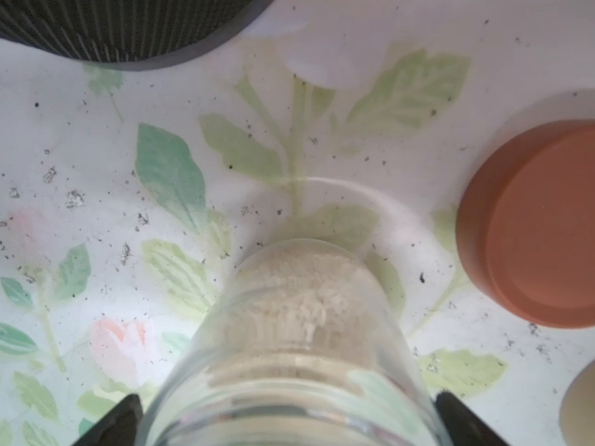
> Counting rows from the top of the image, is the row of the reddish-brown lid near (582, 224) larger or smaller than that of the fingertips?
The row number is smaller for the reddish-brown lid near (582, 224).
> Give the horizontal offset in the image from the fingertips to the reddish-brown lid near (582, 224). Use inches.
About 5 inches right.
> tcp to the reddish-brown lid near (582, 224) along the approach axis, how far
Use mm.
About 55 millimetres, forward only.
